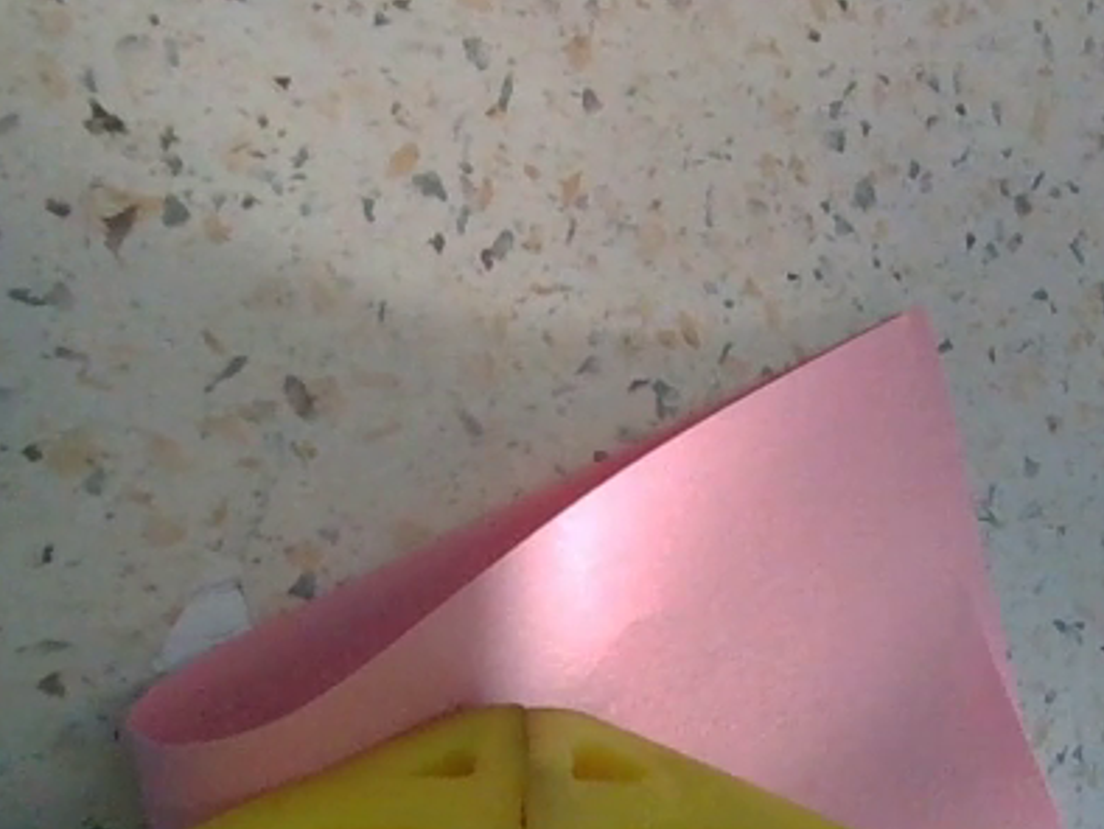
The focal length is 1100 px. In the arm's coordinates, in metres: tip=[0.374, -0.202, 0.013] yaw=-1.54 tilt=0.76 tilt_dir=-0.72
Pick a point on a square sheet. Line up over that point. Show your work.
Square sheet: at (732, 569)
Going straight down, the gripper lands at: (502, 762)
Error right in the image ≈ 0.025 m
Error up in the image ≈ 0.015 m
Image right, in the arm's axes = (cos(yaw), sin(yaw)) = (cos(-1.54), sin(-1.54)) = (0.031, -1.000)
Image up, in the arm's axes = (-sin(yaw), cos(yaw)) = (1.000, 0.031)
Move = error right · image right + error up · image up = 0.025 · (0.031, -1.000) + 0.015 · (1.000, 0.031) = (0.016, -0.025) m
Target = tip + move = (0.374, -0.202) + (0.016, -0.025) = (0.390, -0.227) m
Distance to move = √(0.016² + (-0.025)²) = 0.030 m
Lined up to begin with (within 0.02 m)? 0.030 ≥ 0.02, so no
